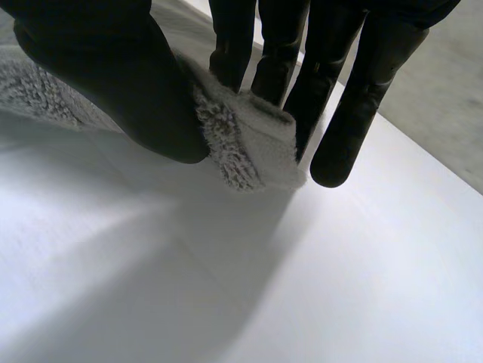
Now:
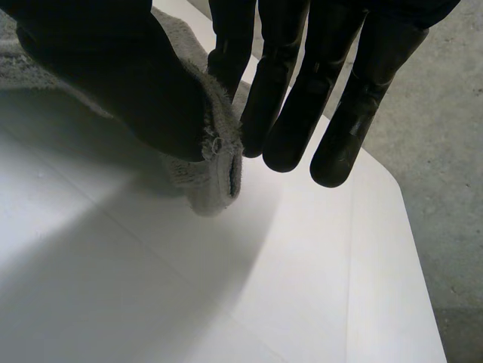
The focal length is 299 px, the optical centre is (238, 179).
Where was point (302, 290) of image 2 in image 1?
out of view
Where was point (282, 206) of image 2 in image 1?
[407, 289]
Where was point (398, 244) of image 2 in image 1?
out of view
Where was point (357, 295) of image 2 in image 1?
out of view
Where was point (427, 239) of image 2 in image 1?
out of view
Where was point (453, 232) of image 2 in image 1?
out of view
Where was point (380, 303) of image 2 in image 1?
out of view
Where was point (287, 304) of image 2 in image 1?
out of view
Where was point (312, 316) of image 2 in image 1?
out of view
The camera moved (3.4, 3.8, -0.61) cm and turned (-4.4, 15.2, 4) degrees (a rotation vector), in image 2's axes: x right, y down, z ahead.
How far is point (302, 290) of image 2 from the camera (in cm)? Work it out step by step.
Same point in image 1: out of view, so can't triangulate
Depth by eye ≈ 22.6 cm
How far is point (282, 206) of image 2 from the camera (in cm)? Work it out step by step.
Same point in image 1: (407, 289)
Lens distortion: small
Corrected for the turn = (407, 289) rotated by (4.4, -15.2, -4) degrees = (317, 246)
Shift in y = 246 − 206 = 40 px
Pixels from centre = 246 − 179 = 67 px
Depth = (focal length × move down − pixels from centre × move ahead) ÷ shift = (299 × 3.8 − 67 × (-0.61)) ÷ 40 = (1136.2 − (-40.87)) ÷ 40 = 1177.07 ÷ 40 = 29.4 cm
